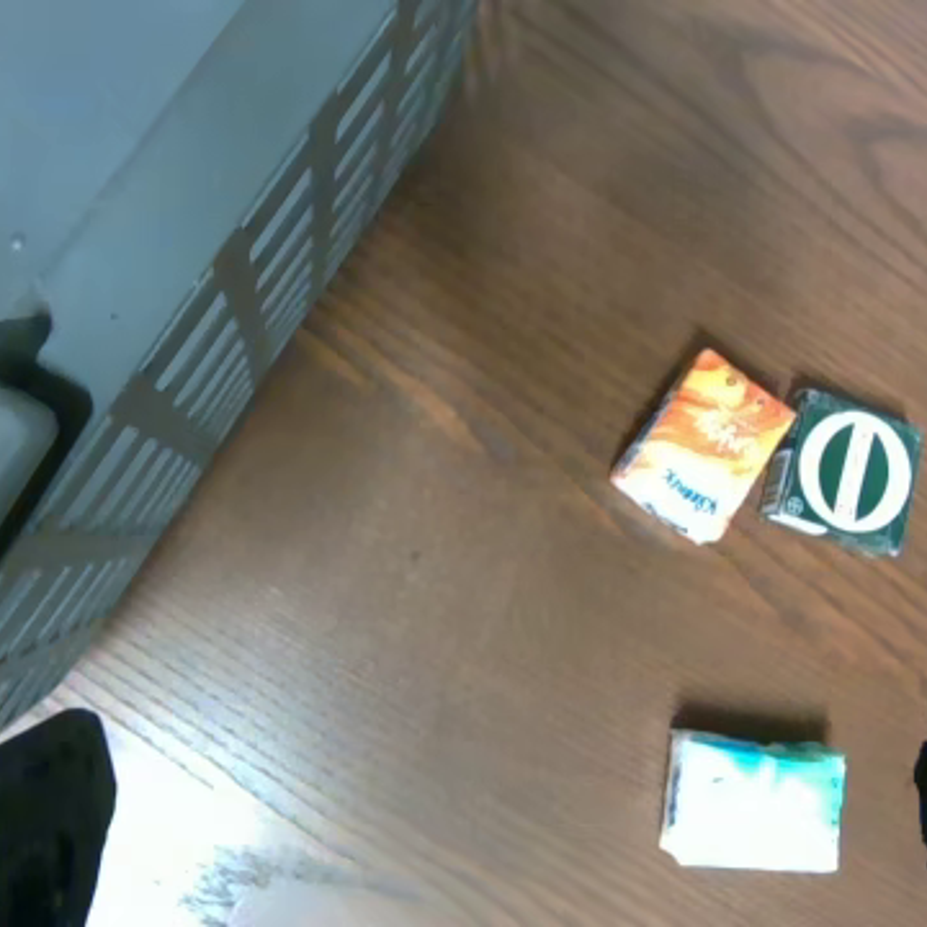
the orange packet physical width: 5.3 cm
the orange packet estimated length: 7.5 cm
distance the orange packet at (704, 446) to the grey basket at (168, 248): 25.4 cm
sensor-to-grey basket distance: 17.5 cm
